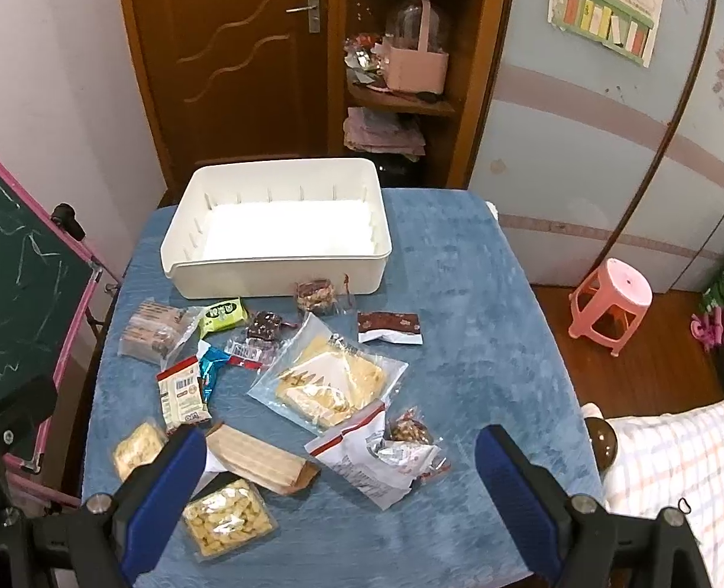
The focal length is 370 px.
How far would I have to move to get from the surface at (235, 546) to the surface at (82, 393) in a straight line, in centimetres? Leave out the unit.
105.4

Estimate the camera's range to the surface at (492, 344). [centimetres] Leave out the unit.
47.2

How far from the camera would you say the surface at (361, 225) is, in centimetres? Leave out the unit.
60.6

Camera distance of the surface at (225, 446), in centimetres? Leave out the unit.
33.4

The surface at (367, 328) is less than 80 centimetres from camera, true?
yes

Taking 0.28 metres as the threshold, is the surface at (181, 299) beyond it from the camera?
yes

